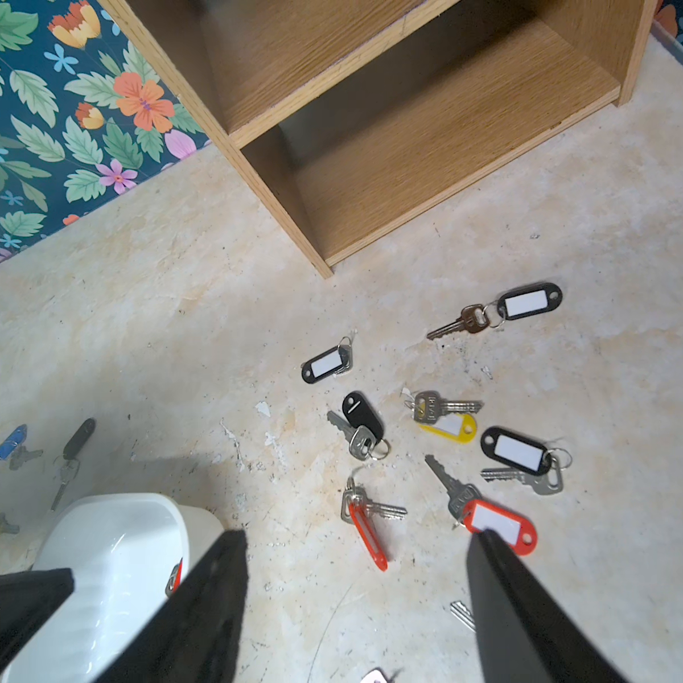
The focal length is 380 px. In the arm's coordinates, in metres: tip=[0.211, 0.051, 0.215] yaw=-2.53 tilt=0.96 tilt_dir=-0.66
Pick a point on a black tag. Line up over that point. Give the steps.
Black tag: pixel (513, 449)
Spot straight below the gripper: (461, 535)
Offset right in the image ≈ 0.042 m
Offset up in the image ≈ 0.053 m
Image right, in the arm's axes = (cos(yaw), sin(yaw)) = (cos(-2.53), sin(-2.53)) = (-0.819, -0.574)
Image up, in the arm's axes = (-sin(yaw), cos(yaw)) = (0.574, -0.819)
Move = offset right * image right + offset up * image up = 0.042 * (-0.819, -0.574) + 0.053 * (0.574, -0.819) = (-0.004, -0.068) m
Goal = tip + move = (0.211, 0.051) + (-0.004, -0.068) = (0.207, -0.017) m
Distance to move = sqrt((-0.004)^2 + (-0.068)^2) = 0.068 m
Already lined up (within 0.02 m)? 0.068 >= 0.02, so no
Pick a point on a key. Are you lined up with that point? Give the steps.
Key: pixel (471, 321)
Spot straight below the gripper: (461, 535)
Offset right in the image ≈ 0.026 m
Offset up in the image ≈ 0.153 m
Image right, in the arm's axes = (cos(yaw), sin(yaw)) = (cos(-2.53), sin(-2.53)) = (-0.819, -0.574)
Image up, in the arm's axes = (-sin(yaw), cos(yaw)) = (0.574, -0.819)
Move = offset right * image right + offset up * image up = 0.026 * (-0.819, -0.574) + 0.153 * (0.574, -0.819) = (0.067, -0.140) m
Goal = tip + move = (0.211, 0.051) + (0.067, -0.140) = (0.278, -0.089) m
Distance to move = sqrt(0.067^2 + (-0.140)^2) = 0.155 m
Lined up (within 0.02 m)? 0.155 >= 0.02, so no
